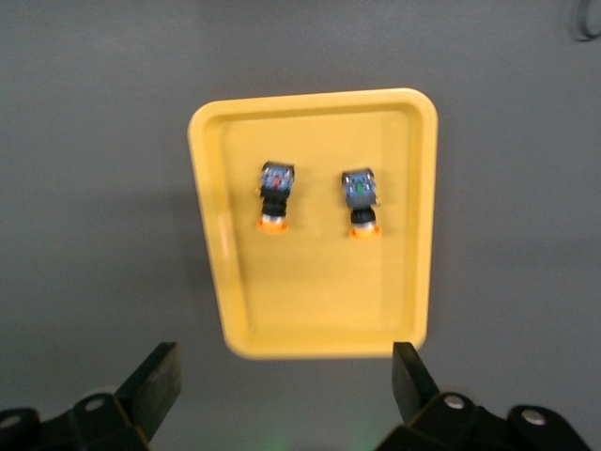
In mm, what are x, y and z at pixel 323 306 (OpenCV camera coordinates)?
(28, 109, 497)

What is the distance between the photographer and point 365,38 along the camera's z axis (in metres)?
0.380

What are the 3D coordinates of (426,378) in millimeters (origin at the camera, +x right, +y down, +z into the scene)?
(41, 50, 119)

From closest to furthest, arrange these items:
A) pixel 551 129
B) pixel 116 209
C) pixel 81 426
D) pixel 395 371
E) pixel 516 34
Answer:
1. pixel 81 426
2. pixel 395 371
3. pixel 516 34
4. pixel 551 129
5. pixel 116 209

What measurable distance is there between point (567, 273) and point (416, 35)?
1.146 feet

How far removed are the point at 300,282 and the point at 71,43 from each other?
386 mm

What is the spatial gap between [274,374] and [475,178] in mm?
391

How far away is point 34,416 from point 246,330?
1.367 ft

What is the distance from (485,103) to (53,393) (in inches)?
29.74

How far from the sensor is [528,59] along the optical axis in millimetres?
377

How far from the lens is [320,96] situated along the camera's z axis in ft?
1.236

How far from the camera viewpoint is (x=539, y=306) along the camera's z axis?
47.7 centimetres

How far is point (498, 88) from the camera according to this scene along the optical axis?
1.275 feet

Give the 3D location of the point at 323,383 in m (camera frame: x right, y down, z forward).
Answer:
(0.030, 0.236, 0.546)

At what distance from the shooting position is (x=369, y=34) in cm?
37.9

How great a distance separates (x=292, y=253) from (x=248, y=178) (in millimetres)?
110

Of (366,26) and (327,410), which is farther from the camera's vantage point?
(327,410)

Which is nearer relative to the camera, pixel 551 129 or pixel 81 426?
pixel 81 426

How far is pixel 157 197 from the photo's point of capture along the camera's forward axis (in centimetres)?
45.8

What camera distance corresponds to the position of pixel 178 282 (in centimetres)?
49.9

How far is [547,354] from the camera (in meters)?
0.502

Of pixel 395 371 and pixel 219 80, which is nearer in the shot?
pixel 395 371

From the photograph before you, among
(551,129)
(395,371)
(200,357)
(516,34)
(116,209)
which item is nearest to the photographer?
(395,371)
